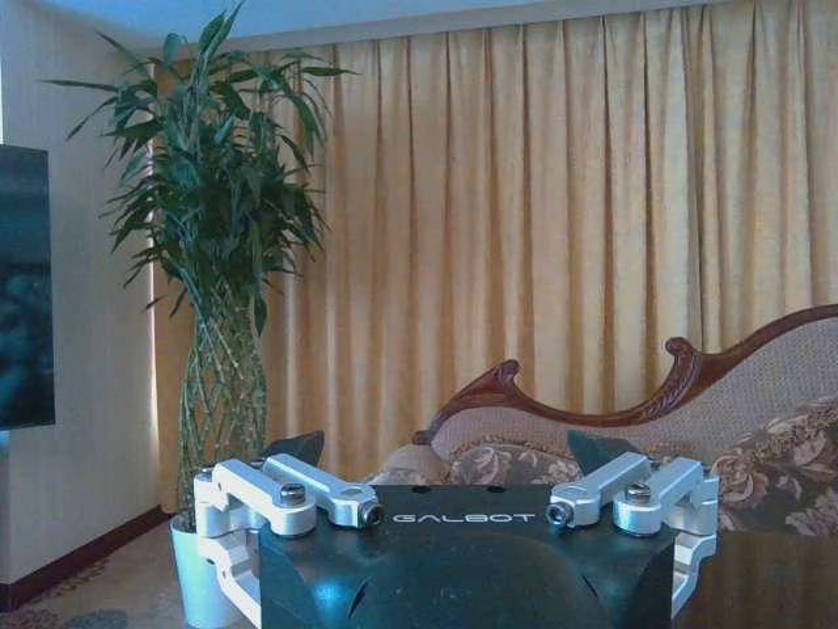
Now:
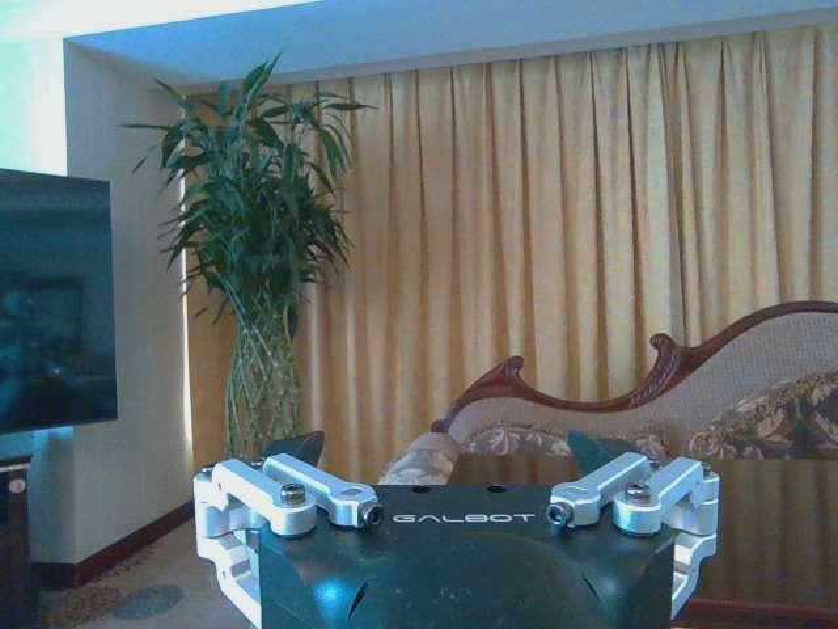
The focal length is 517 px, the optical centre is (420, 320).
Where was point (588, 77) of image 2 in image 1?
[600, 45]
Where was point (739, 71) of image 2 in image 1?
[773, 39]
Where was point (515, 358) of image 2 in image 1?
[509, 362]
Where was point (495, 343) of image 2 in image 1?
[490, 344]
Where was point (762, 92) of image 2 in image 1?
[799, 63]
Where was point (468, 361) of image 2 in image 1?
[459, 362]
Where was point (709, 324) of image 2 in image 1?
[729, 329]
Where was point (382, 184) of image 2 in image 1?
[368, 163]
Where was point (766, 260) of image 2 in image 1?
[797, 255]
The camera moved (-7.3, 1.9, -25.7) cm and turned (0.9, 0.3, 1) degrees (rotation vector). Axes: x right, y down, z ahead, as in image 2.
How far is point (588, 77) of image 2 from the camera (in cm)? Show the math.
In image 1: (600, 45)
Lens distortion: small
Without the rotation = (600, 45) rotated by (-0.9, -0.3, -1) degrees = (591, 53)
Parallax in y = 53 - 77 = -24 px
Pixels from centre = 53 - 320 = -267 px
Depth = (focal length · move down - pixels from centre · move ahead) / parallax = (517 · 1.9 - (-267) · (-25.7)) / (-24) = (982.3 - 6861.9) / (-24) = -5879.6 / (-24) = 245.0 cm
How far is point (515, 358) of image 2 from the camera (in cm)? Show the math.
In image 1: (509, 362)
Lens distortion: small
Without the rotation = (509, 362) rotated by (-0.9, -0.3, -1) degrees = (507, 369)
Parallax in y = 369 - 358 = 11 px
Pixels from centre = 369 - 320 = 49 px
Depth = (focal length · move down - pixels from centre · move ahead) / parallax = (517 · 1.9 - 49 · (-25.7)) / 11 = (982.3 - (-1259.3)) / 11 = 2241.6 / 11 = 203.8 cm
